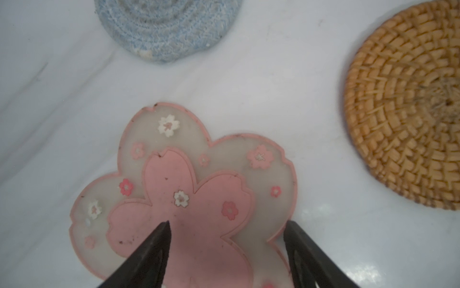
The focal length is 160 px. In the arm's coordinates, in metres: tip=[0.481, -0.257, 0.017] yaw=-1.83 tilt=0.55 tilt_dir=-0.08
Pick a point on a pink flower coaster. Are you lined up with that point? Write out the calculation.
Pink flower coaster: at (221, 187)
Where the gripper would land: (228, 229)
Gap right in the picture ≈ -0.004 m
Gap up in the picture ≈ 0.024 m
Picture right, in the arm's axes = (cos(yaw), sin(yaw)) = (cos(-1.83), sin(-1.83)) = (-0.256, -0.967)
Picture up, in the arm's axes = (-sin(yaw), cos(yaw)) = (0.967, -0.256)
Move = gap right · picture right + gap up · picture up = -0.004 · (-0.256, -0.967) + 0.024 · (0.967, -0.256) = (0.024, -0.002) m
Target = tip + move = (0.481, -0.257) + (0.024, -0.002) = (0.505, -0.259) m
Length of the move = √(0.024² + (-0.002)²) = 0.024 m
Lined up (within 0.02 m)? 0.024 ≥ 0.02, so no
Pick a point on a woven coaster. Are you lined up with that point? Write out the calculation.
Woven coaster: at (163, 30)
Where the gripper would land: (228, 229)
Gap right in the picture ≈ -0.045 m
Gap up in the picture ≈ 0.123 m
Picture right, in the arm's axes = (cos(yaw), sin(yaw)) = (cos(-1.83), sin(-1.83)) = (-0.256, -0.967)
Picture up, in the arm's axes = (-sin(yaw), cos(yaw)) = (0.967, -0.256)
Move = gap right · picture right + gap up · picture up = -0.045 · (-0.256, -0.967) + 0.123 · (0.967, -0.256) = (0.130, 0.012) m
Target = tip + move = (0.481, -0.257) + (0.130, 0.012) = (0.611, -0.245) m
Length of the move = √(0.130² + 0.012²) = 0.131 m
Lined up (within 0.02 m)? 0.131 ≥ 0.02, so no
